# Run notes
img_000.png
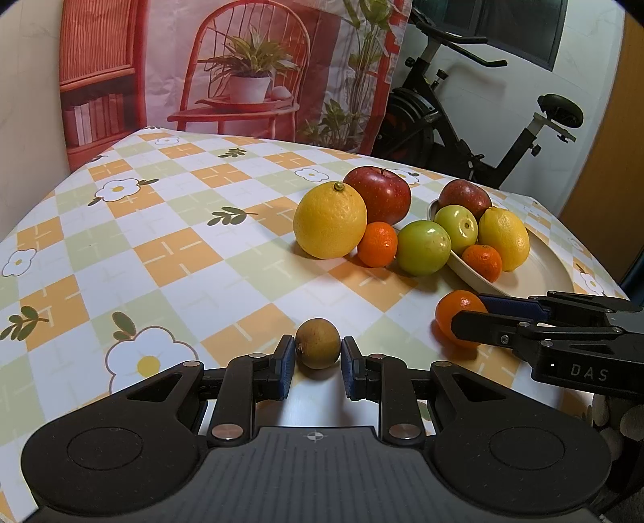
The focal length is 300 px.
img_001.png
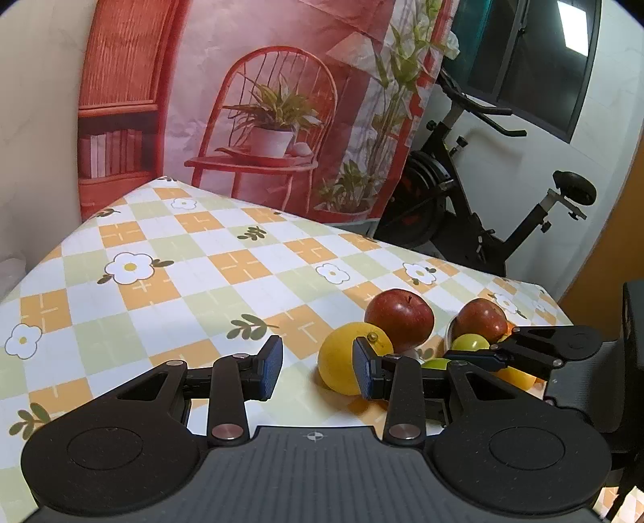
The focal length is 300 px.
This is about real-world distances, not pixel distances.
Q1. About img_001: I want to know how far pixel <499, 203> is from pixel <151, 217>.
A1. 1503mm.

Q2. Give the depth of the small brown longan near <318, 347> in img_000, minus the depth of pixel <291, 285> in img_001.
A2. -183mm.

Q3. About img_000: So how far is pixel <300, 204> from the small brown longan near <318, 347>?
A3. 112mm.

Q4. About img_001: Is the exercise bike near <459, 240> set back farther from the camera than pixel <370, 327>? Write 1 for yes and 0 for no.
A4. 1

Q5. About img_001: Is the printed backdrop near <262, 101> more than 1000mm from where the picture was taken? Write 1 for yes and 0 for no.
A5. 0

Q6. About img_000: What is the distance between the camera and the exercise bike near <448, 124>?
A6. 1124mm.

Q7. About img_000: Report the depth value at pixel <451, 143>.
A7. 1144mm.

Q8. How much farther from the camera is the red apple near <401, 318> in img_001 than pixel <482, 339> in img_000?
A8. 91mm.

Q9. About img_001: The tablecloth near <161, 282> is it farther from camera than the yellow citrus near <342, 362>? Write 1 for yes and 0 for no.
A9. 1

